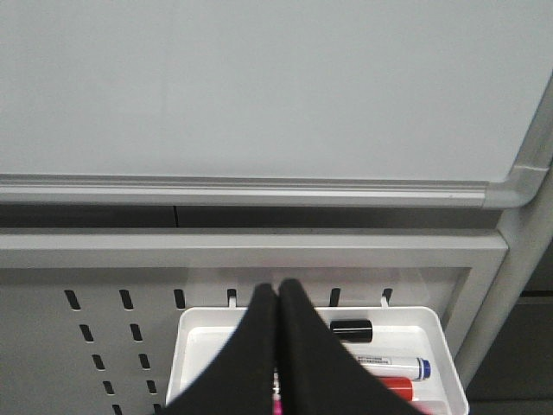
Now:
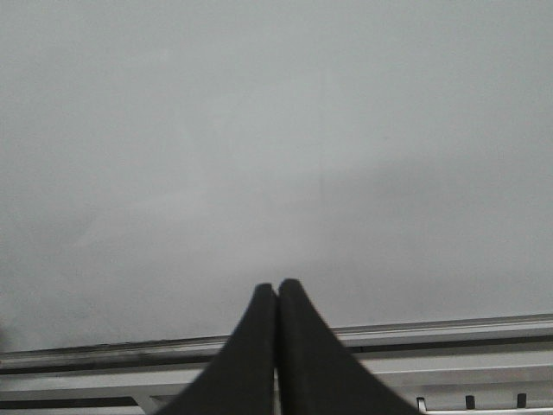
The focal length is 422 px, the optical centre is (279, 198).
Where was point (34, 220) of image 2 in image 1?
out of view
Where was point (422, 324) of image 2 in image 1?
[246, 181]
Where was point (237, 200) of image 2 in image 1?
out of view
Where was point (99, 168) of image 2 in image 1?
out of view
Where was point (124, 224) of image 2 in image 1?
out of view
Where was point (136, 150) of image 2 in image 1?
out of view
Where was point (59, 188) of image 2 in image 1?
out of view
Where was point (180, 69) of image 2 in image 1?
out of view
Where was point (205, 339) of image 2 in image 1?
out of view
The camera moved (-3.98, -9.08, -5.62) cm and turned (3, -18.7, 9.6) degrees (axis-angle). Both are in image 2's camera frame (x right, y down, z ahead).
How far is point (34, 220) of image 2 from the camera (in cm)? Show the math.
Match in image 1: out of view, so can't triangulate
Depth ≈ 29.5 cm
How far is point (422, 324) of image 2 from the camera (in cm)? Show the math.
Match in image 1: (246, 181)
Lens distortion: small
Without the rotation = (246, 181) rotated by (-3, 18.7, -9.6) degrees = (385, 197)
Parallax in y = 197 - 324 = -127 px
Pixels from centre = 197 - 198 = -1 px
Depth = (focal length × move down - pixels from centre × move ahead) / parallax = (422 × (-9.08) - (-1) × (-5.62)) / (-127) = (-3831.76 - 5.62) / (-127) = -3837.38 / (-127) = 30.2 cm
